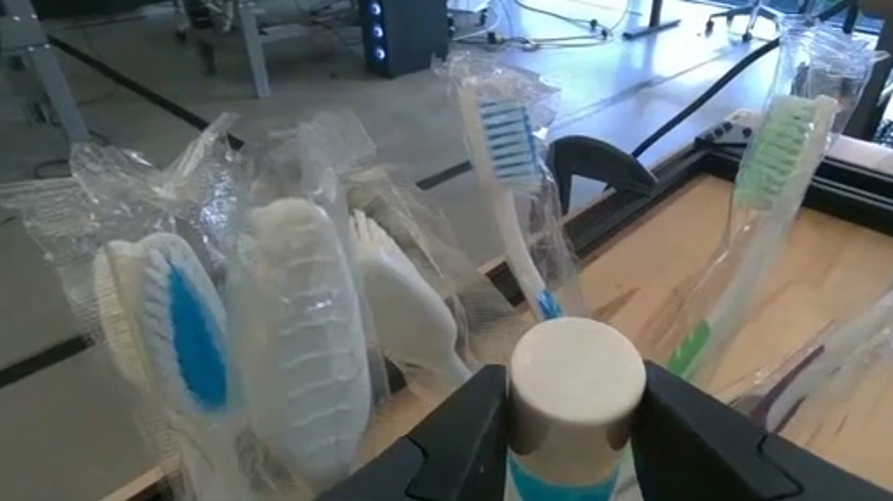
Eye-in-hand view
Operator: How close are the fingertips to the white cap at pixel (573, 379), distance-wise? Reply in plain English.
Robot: The gap between the jaw tips and the white cap at pixel (573, 379) is about 0.8 inches.
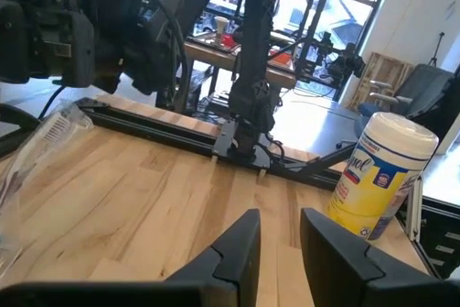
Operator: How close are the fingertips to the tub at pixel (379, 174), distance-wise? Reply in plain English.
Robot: The gap between the jaw tips and the tub at pixel (379, 174) is about 15.1 inches.
